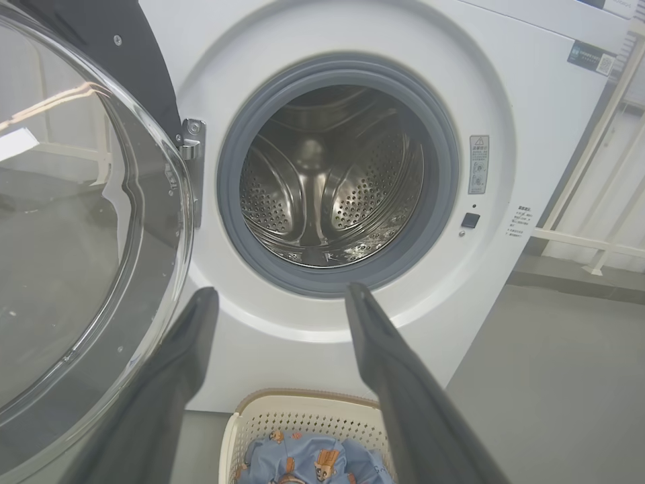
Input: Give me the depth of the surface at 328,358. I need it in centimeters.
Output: 54.9
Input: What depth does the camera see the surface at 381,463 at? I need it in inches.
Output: 19.1
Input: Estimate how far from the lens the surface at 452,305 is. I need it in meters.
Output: 0.528
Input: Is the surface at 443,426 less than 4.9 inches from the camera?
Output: yep
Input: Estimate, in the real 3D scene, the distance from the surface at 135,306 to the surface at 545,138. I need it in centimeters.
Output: 50.3
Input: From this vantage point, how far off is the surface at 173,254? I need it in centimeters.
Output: 27.2
